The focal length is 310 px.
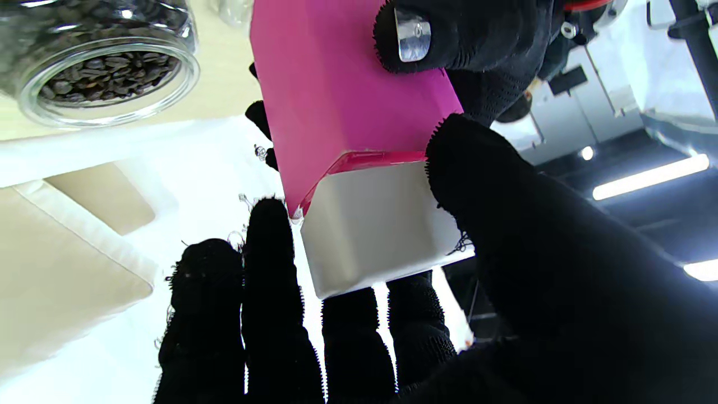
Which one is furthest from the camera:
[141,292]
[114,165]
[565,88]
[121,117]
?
[565,88]

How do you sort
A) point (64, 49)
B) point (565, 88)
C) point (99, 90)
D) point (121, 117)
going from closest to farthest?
point (64, 49) < point (99, 90) < point (121, 117) < point (565, 88)

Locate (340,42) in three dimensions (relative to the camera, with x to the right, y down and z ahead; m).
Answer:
(-0.004, -0.053, 0.102)

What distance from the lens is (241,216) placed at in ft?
2.06

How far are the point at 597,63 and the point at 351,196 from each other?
440.2 centimetres

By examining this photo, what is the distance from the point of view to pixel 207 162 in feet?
2.07

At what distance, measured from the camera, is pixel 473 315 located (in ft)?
12.00

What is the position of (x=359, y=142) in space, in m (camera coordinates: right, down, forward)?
(0.002, -0.018, 0.096)

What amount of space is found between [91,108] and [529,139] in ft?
13.97

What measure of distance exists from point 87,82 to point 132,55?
0.03 meters

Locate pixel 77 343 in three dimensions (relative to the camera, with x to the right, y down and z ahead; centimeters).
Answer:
(-33.1, 17.0, 36.3)

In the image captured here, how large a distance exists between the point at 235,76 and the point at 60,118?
1.361 feet

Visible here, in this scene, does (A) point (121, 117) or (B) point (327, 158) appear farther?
(A) point (121, 117)

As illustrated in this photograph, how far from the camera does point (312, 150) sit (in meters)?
0.11

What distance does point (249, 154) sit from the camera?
0.73 metres

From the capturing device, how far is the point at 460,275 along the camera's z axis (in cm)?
424.8

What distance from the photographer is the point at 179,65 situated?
7.85 inches

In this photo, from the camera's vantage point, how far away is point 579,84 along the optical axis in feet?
11.23

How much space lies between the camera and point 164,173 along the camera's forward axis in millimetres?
547

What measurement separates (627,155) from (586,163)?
40.4 cm

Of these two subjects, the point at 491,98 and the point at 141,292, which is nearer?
the point at 491,98

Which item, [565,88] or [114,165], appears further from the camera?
[565,88]

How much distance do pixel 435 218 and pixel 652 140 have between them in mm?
4699
